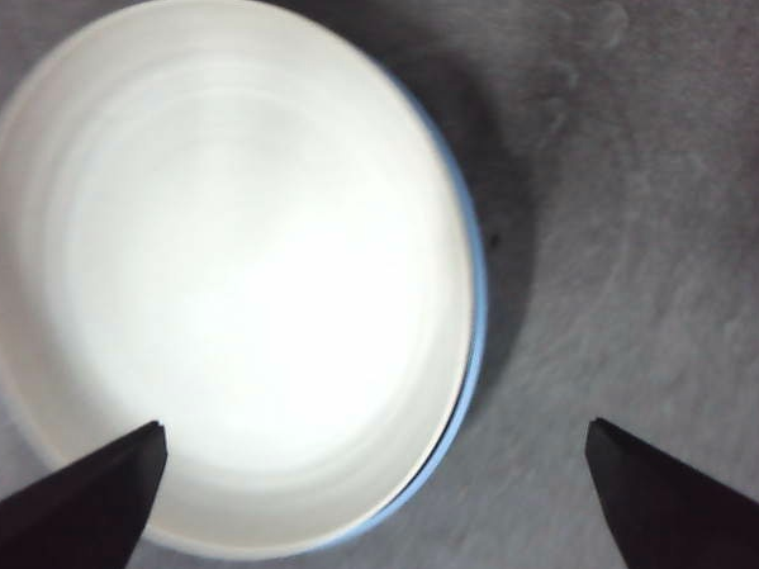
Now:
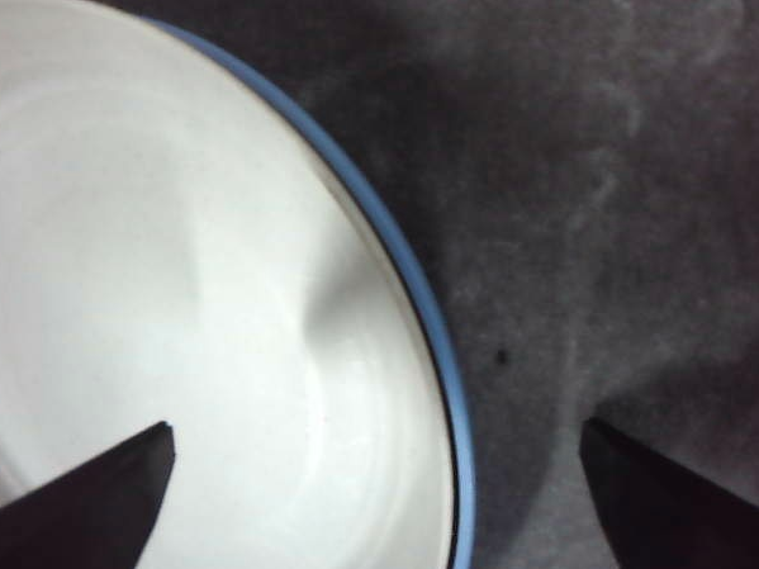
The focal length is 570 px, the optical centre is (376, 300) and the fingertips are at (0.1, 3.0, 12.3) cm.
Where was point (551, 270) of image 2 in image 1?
[526, 176]
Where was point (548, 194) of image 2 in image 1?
[523, 128]
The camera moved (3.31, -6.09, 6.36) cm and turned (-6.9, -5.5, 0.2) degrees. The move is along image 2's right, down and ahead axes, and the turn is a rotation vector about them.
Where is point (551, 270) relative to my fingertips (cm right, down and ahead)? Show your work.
Match in image 1: (526, 176)
Lens distortion: small
Without the rotation = (526, 176) rotated by (6.9, 5.5, -0.2) degrees = (592, 96)
Shift in y = 96 − 270 = -174 px
Pixels from centre = 96 − 300 = -204 px
Depth = (focal length × move down − pixels from centre × move ahead) / shift = (570 × (-6.09) − (-204) × 6.36) / (-174) = (-3471.3 − (-1297.44)) / (-174) = -2173.86 / (-174) = 12.5 cm
Right of the camera = (x − centre x) × depth / focal length = (551 − 376) × 12.5 / 570 = 3.8 cm
Down from the camera = (y − centre y) × depth / focal length = (270 − 300) × 12.5 / 570 = -0.7 cm
From the fingertips = (right, down, depth) − fingertips = (3.8, -0.7, 12.5) − (0.1, 3.0, 12.3) = (3.7, -3.7, 0.2) cm
Between the fingers? no
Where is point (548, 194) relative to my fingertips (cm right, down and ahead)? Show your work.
Match in image 1: (523, 128)
Lens distortion: small
Without the rotation = (523, 128) rotated by (6.9, 5.5, -0.2) degrees = (591, 42)
Shift in y = 42 − 194 = -152 px
Pixels from centre = 42 − 300 = -258 px
Depth = (focal length × move down − pixels from centre × move ahead) / shift = (570 × (-6.09) − (-258) × 6.36) / (-152) = (-3471.3 − (-1640.88)) / (-152) = -1830.42 / (-152) = 12.0 cm
Right of the camera = (x − centre x) × depth / focal length = (548 − 376) × 12.0 / 570 = 3.6 cm
Down from the camera = (y − centre y) × depth / focal length = (194 − 300) × 12.0 / 570 = -2.2 cm
From the fingertips = (right, down, depth) − fingertips = (3.6, -2.2, 12.0) − (0.1, 3.0, 12.3) = (3.5, -5.2, -0.3) cm
Between the fingers? no
